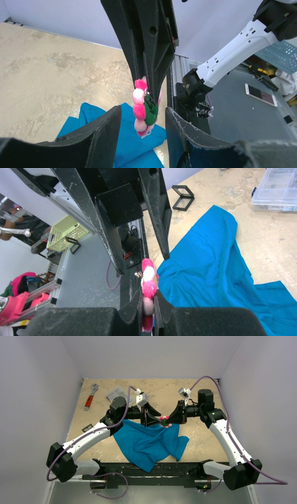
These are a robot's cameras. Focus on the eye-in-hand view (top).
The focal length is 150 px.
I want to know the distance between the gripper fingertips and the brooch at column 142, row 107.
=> 0.3 in
